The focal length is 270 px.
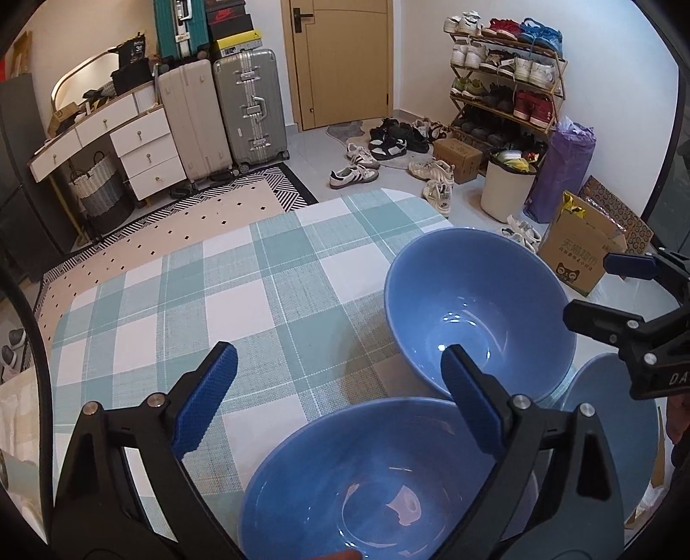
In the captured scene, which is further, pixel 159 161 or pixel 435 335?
pixel 159 161

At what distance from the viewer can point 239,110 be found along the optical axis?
4.797ft

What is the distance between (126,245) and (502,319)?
1.981 meters

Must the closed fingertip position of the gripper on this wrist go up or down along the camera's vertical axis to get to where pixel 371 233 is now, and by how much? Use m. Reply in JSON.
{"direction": "up", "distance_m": 0.094}

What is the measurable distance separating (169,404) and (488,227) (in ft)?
5.150

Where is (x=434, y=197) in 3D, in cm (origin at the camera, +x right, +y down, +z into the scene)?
(52.7, -40.5, 135.1)

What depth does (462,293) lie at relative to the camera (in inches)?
11.19

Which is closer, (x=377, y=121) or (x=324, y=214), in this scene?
(x=324, y=214)

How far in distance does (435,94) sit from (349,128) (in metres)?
0.920

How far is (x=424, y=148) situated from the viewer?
6.077 ft

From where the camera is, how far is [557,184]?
3.577 ft

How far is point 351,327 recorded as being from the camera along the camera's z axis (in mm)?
304

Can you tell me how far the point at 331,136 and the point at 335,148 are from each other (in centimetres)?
31.8

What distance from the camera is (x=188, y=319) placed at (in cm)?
31.5

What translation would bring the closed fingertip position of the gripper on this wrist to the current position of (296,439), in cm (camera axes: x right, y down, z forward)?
(-2.7, 7.5, 1.5)

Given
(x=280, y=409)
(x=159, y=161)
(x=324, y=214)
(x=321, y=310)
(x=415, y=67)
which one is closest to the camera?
(x=280, y=409)

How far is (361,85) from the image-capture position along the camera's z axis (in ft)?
7.255

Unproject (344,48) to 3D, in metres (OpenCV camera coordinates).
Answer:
(0.054, -2.099, 1.851)

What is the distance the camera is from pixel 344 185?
1591 millimetres

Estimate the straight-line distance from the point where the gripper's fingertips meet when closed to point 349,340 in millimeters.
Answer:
169

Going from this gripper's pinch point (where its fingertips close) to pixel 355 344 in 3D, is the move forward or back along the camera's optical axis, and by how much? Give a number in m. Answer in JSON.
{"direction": "forward", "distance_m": 0.159}

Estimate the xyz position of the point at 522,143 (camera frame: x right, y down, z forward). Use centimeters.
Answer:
(120.5, -83.7, 127.9)

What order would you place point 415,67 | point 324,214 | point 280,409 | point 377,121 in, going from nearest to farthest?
1. point 280,409
2. point 324,214
3. point 415,67
4. point 377,121

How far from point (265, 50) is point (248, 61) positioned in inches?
5.76

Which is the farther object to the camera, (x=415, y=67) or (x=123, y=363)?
(x=415, y=67)

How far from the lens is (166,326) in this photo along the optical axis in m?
0.308

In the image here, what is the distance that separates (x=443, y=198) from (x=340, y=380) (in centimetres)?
128.1
